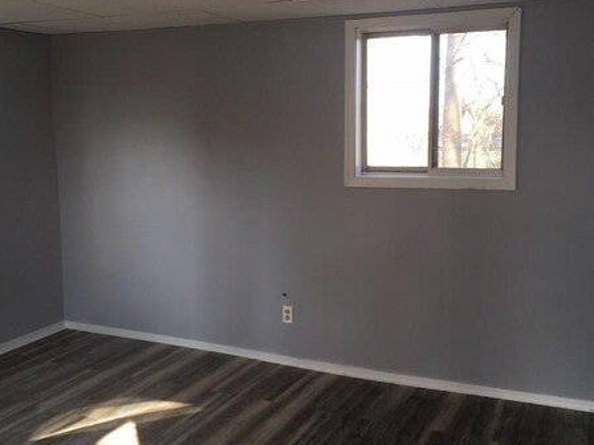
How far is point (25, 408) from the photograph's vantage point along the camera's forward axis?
3.76 metres

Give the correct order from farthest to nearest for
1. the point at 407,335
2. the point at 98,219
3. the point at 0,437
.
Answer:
the point at 98,219 > the point at 407,335 > the point at 0,437

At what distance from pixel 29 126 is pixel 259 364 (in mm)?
2399

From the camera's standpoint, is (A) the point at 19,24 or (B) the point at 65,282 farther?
(B) the point at 65,282

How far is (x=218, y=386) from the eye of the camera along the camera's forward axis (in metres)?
4.12

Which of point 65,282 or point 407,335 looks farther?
point 65,282

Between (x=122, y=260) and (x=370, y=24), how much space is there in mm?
2479

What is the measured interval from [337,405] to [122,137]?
245 cm

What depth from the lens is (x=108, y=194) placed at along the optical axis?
16.1 ft

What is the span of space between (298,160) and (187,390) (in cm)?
160

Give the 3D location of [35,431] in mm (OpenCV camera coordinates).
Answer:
(-1398, 1115, 3480)

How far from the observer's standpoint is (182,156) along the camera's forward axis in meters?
4.64

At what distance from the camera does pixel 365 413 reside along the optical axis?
3742mm

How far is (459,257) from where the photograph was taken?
3.95m

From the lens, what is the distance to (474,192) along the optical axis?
388 centimetres

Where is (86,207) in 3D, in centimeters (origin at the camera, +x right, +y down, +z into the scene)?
(-161, -12, 502)

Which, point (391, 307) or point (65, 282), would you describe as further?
point (65, 282)

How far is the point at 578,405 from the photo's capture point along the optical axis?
3779mm

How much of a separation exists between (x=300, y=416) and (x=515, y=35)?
7.90 ft

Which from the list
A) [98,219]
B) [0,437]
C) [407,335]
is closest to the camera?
[0,437]

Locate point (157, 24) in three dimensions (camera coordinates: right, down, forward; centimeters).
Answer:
(-93, -132, 436)

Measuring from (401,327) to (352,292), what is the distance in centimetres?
37

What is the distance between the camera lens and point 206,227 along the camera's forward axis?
182 inches
